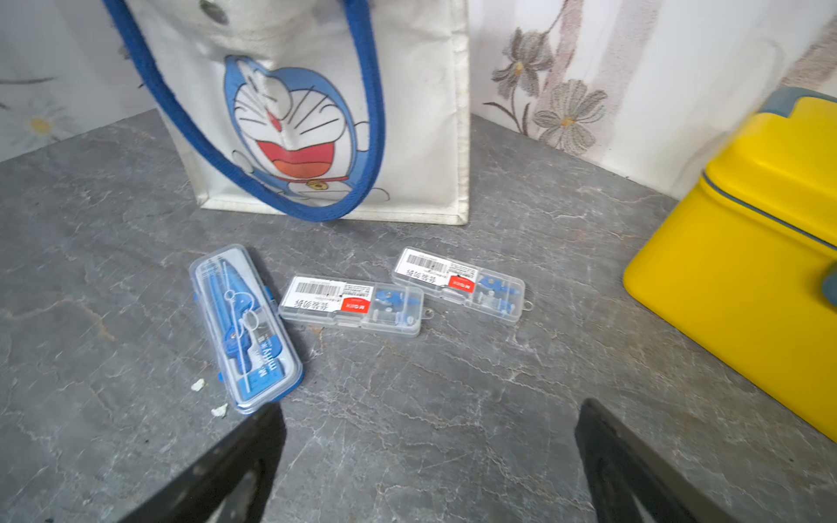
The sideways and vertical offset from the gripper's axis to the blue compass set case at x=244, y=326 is 155 mm left and 75 mm down.
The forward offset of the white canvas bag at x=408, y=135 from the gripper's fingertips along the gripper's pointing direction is 215 mm.
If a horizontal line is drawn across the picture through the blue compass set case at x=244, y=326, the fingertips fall below it.
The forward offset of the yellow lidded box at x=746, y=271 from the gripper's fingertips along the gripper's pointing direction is 115 mm.
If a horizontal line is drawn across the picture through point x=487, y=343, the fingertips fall below it.
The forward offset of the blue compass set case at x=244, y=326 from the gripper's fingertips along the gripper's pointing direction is 135 mm.
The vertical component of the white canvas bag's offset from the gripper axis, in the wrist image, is 59 mm up.
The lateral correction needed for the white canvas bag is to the left.
